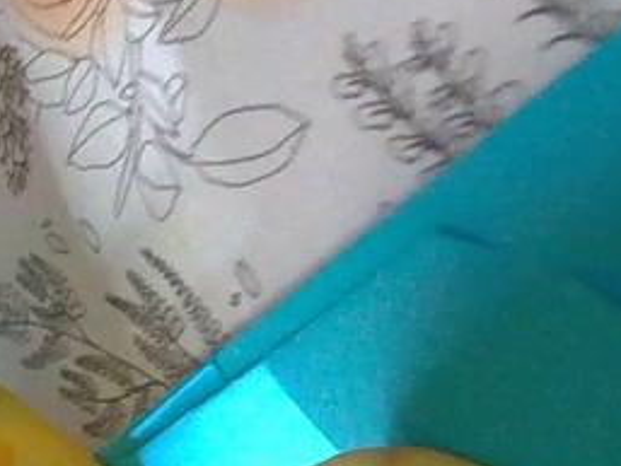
Prompt: Not the pixel distance, the real one: how far is the surface at (209,397) from the surface at (71,3)?
A. 113 millimetres B. 240 millimetres C. 54 millimetres D. 506 millimetres
Response: C

Prompt: distance camera the surface at (518,298)
A. 78 millimetres B. 21 millimetres C. 41 millimetres
Response: A

Prompt: How far into the scene is the surface at (37,462), counting from the camera?
A. 135 millimetres B. 271 millimetres C. 191 millimetres
Response: A

Prompt: How far off is the surface at (204,204) from whoever took this picture?
A. 112 millimetres B. 176 millimetres
Response: A

Prompt: Tell me: the surface at (187,100) or the surface at (431,365), which is nearer the camera?
A. the surface at (187,100) B. the surface at (431,365)
Response: B

Prompt: Give me the range from the camera to the surface at (209,397).
A. 70 millimetres B. 41 millimetres C. 119 millimetres D. 24 millimetres
Response: C

Prompt: How far back from the lens is the surface at (71,3)?
A. 30 millimetres B. 61 millimetres C. 15 millimetres D. 124 millimetres
Response: D

Prompt: I'd like to know the distance between the surface at (187,100) and the surface at (431,365).
A. 44 millimetres B. 79 millimetres
Response: A

